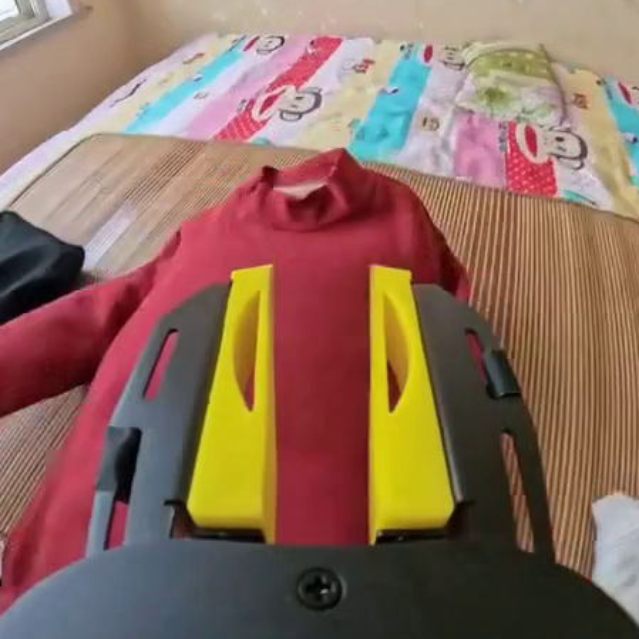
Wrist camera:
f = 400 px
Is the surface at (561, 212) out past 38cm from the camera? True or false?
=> True
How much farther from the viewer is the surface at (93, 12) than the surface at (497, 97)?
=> Close to 35.8cm.
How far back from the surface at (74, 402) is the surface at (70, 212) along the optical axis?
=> Approximately 25.2cm.
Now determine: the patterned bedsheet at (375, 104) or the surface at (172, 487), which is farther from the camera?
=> The patterned bedsheet at (375, 104) is the more distant one.
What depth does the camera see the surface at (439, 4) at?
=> Roughly 98.0cm.
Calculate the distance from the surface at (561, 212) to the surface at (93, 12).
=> Around 186.5cm.
